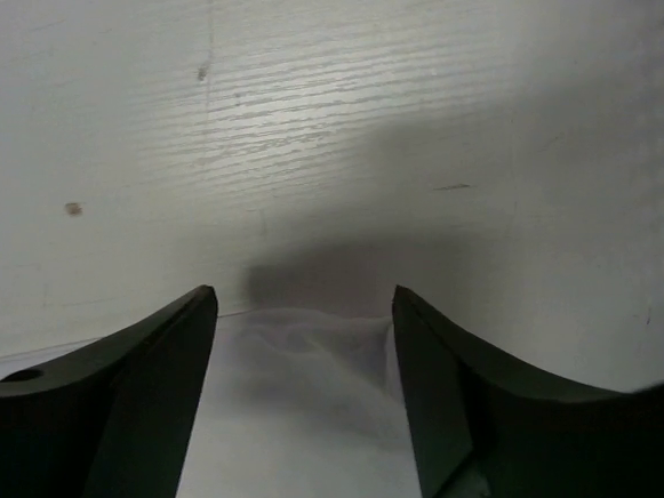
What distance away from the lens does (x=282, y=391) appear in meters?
0.18

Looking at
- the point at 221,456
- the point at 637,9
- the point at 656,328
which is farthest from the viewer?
the point at 221,456

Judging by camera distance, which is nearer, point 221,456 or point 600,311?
point 600,311

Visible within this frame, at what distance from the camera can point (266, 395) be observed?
0.18 metres

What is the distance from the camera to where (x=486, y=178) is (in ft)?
0.51

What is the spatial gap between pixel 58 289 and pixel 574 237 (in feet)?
0.65

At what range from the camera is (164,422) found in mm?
103

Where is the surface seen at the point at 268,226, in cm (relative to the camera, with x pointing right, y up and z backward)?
(-2.4, 0.8, -16.5)

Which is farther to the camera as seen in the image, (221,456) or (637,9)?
(221,456)

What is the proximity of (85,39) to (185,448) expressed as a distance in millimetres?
140

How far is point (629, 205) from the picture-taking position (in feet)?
0.50

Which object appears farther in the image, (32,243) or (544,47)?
(32,243)

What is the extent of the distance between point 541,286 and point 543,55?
0.256 feet

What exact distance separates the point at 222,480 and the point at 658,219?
0.652ft

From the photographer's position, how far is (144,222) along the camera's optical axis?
0.17 metres

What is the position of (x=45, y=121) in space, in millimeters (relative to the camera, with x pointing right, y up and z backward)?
(-106, 47, -162)

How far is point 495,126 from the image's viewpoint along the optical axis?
15.0cm

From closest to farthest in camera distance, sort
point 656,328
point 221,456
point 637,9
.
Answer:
point 637,9
point 656,328
point 221,456

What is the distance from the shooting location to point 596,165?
150 mm

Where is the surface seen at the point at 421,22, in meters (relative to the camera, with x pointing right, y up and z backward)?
(0.029, 0.073, -0.144)

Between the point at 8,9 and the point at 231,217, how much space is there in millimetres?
106

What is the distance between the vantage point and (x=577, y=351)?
167mm

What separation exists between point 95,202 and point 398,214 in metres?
0.11
